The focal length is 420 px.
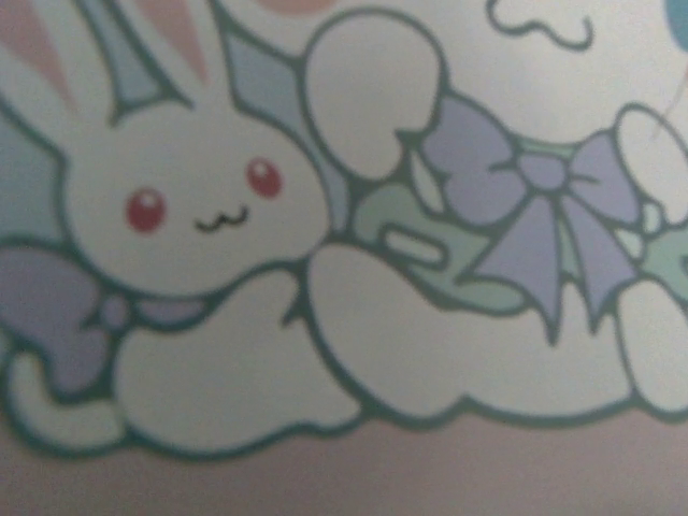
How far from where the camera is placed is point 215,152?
0.100m

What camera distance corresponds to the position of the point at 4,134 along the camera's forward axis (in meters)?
0.085

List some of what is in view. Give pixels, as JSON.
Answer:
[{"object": "tin", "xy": [430, 355]}]
